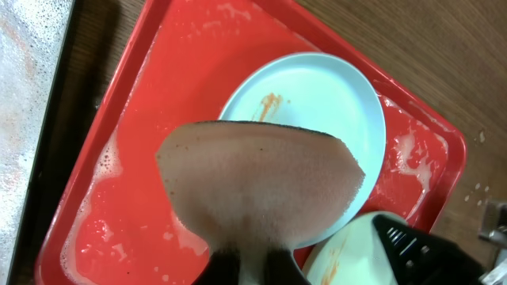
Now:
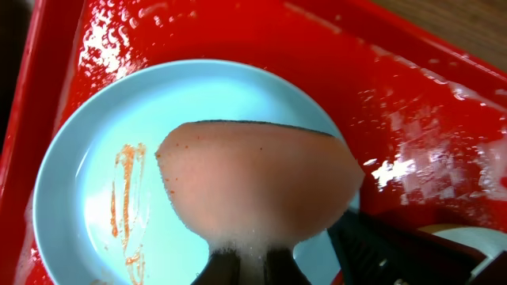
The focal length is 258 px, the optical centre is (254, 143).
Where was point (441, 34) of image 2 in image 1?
[380, 64]
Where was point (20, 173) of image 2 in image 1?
[100, 133]
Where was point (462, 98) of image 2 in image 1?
[389, 106]
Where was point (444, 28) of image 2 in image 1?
[381, 61]
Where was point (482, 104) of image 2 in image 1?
[399, 110]
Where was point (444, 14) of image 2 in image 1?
[382, 53]
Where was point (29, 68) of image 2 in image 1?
[128, 55]
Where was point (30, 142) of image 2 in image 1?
[112, 109]
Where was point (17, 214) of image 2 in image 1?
[89, 166]
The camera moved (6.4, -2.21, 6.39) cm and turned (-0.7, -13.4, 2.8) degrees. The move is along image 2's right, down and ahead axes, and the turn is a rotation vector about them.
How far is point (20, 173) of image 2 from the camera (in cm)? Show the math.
Match in image 1: (100, 133)
Lens distortion: small
Without the rotation = (100, 133) rotated by (0.7, 13.4, -2.8) degrees = (173, 136)
Shift in x = 173 - 20 = 153 px
Pixels from centre = 173 - 254 = -81 px
Depth = (focal length * move right - pixels from centre * move ahead) / shift = (258 * 6.4 - (-81) * 6.39) / 153 = (1651.2 - (-517.59)) / 153 = 2168.79 / 153 = 14.2 cm
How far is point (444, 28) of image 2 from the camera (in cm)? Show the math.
Match in image 1: (381, 61)
Lens distortion: small
Without the rotation = (381, 61) rotated by (0.7, 13.4, -2.8) degrees = (463, 35)
Shift in x = 463 - 444 = 19 px
Pixels from centre = 463 - 254 = 209 px
Depth = (focal length * move right - pixels from centre * move ahead) / shift = (258 * 6.4 - 209 * 6.39) / 19 = (1651.2 - 1335.51) / 19 = 315.69 / 19 = 16.6 cm
